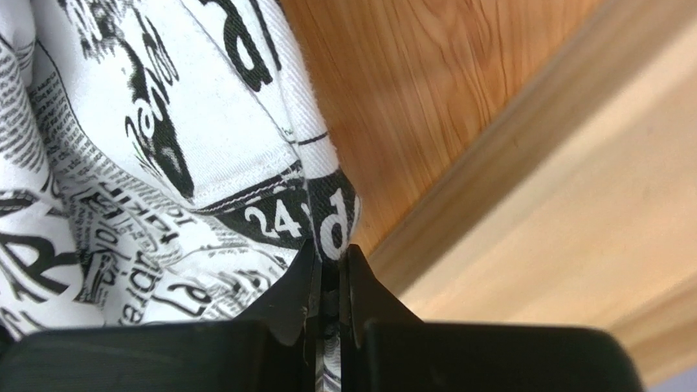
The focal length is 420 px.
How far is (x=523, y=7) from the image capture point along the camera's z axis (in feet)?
0.629

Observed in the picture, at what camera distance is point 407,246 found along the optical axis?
0.258 m

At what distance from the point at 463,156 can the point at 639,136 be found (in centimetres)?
9.7

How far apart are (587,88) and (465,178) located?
0.074 m

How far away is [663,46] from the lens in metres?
0.166

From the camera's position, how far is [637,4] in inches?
7.34

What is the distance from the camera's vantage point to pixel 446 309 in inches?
12.79

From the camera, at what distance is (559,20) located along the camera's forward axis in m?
0.196

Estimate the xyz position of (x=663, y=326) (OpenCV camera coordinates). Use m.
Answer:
(0.240, 0.100, 0.321)

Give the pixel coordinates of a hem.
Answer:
[248, 195]

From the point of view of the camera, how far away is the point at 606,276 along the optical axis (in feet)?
1.015

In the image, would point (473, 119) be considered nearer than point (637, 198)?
Yes

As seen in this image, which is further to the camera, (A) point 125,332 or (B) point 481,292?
(B) point 481,292

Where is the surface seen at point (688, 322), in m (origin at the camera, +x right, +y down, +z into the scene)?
(0.249, 0.093, 0.309)

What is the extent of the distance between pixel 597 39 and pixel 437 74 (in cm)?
7.5

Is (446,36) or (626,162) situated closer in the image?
(446,36)

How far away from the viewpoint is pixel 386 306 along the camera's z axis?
0.086 metres

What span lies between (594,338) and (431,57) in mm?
189
